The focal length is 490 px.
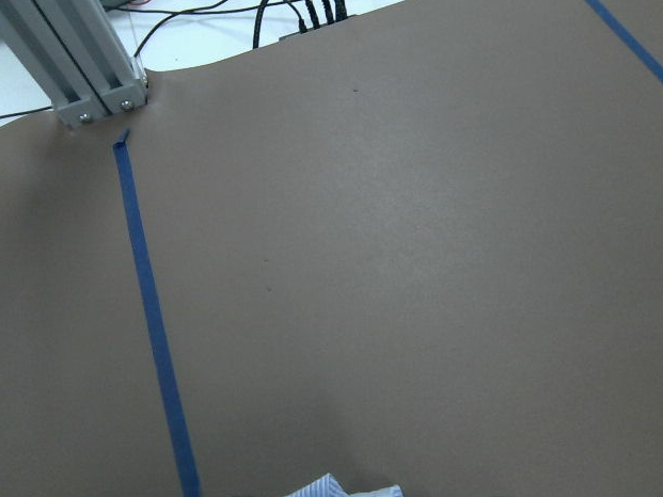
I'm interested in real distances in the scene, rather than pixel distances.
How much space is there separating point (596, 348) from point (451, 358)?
0.268ft

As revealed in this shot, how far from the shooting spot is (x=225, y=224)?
338 millimetres

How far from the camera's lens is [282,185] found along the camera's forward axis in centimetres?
34.9

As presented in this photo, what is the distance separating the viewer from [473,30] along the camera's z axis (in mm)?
405

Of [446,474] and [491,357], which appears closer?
[446,474]

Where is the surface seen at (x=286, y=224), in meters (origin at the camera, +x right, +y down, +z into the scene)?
(-0.030, -0.016, 0.334)

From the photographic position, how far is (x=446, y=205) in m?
0.331

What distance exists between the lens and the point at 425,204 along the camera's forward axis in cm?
33.3

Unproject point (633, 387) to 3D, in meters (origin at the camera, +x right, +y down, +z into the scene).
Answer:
(0.164, 0.076, 0.268)

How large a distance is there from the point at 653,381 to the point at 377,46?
12.11 inches

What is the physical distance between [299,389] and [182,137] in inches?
8.43

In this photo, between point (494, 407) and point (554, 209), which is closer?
point (494, 407)

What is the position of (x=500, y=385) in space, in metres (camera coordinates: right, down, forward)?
(0.094, 0.076, 0.275)

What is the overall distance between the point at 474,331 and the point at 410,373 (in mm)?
46

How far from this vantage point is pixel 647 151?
337 mm

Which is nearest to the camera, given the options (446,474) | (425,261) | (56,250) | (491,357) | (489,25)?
(446,474)

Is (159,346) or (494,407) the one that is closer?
(494,407)

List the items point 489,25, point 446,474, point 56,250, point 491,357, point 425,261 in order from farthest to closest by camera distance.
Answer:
point 489,25, point 56,250, point 425,261, point 491,357, point 446,474

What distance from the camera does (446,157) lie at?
1.144ft

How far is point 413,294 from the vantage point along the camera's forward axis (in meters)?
0.304

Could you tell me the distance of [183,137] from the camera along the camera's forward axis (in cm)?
37.7

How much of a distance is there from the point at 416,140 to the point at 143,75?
0.219 m

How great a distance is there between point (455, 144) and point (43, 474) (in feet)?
1.080
